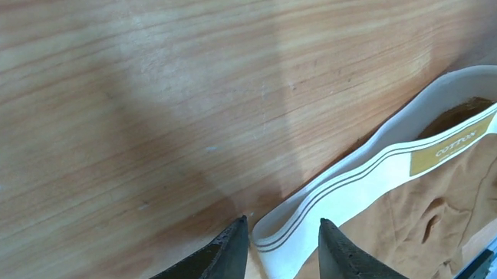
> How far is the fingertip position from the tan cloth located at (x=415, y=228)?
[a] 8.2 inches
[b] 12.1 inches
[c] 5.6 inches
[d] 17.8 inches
[c] 5.6 inches
